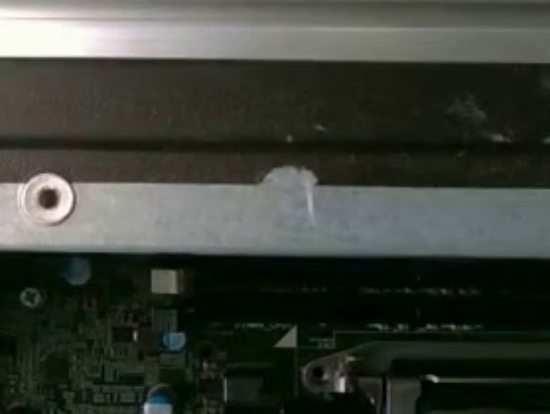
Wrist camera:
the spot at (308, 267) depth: 224 mm.
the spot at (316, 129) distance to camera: 73 mm.
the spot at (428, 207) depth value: 75 mm.
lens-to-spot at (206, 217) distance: 75 mm.
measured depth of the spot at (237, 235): 75 mm.
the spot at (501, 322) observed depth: 225 mm.
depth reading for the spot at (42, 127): 74 mm.
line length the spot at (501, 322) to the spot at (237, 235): 167 mm.
